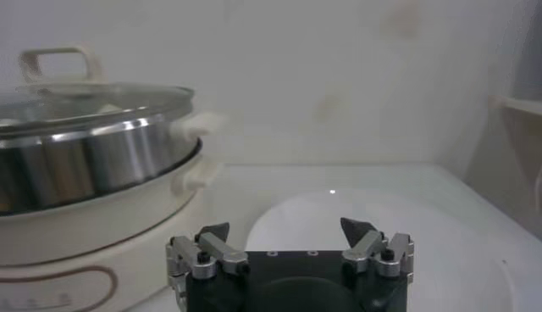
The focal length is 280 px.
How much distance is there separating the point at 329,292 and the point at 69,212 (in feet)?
0.768

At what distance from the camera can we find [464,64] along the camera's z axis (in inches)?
24.08

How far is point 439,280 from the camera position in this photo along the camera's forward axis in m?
0.336

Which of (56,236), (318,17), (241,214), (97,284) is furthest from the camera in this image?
(318,17)

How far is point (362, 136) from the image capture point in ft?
2.212

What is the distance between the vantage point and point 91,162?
242 millimetres

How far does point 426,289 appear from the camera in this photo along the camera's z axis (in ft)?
1.061

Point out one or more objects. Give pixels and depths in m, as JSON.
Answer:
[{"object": "steamer", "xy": [93, 156], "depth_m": 0.241}, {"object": "flat white plate", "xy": [423, 237], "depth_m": 0.406}]

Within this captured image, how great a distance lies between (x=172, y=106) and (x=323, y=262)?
0.781 feet

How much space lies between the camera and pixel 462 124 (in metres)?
0.657

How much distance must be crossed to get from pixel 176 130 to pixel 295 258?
203 millimetres

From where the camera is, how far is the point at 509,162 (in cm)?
68.6

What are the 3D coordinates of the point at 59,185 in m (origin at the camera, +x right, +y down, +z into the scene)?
(-0.179, 0.020, 0.232)

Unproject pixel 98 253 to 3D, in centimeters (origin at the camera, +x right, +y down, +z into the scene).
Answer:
(-17.1, 9.0, 27.1)

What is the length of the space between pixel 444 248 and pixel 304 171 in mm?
334

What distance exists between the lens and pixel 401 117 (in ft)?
2.151

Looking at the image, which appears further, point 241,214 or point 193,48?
point 193,48

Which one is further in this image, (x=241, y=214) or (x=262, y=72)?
(x=262, y=72)
